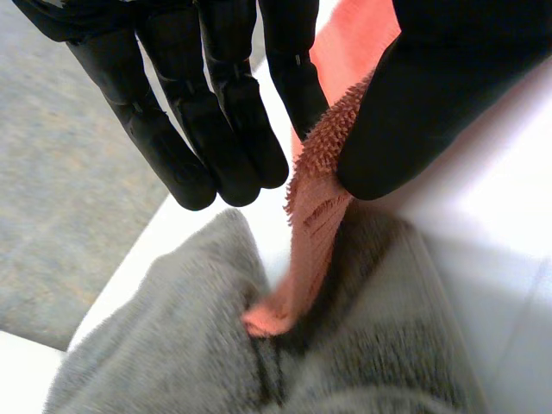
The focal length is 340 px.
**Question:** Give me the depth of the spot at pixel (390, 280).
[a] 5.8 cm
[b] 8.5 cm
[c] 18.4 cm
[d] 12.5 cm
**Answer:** d

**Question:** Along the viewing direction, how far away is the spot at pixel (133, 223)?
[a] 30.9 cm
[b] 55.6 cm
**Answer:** b

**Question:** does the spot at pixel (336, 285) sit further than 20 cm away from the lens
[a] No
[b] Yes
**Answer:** a

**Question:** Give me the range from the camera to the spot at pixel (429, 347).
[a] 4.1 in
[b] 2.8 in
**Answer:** a

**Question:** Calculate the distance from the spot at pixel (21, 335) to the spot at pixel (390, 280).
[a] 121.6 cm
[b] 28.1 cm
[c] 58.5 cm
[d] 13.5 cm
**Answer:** c

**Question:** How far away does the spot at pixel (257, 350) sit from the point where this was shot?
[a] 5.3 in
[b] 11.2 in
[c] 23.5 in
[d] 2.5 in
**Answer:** a

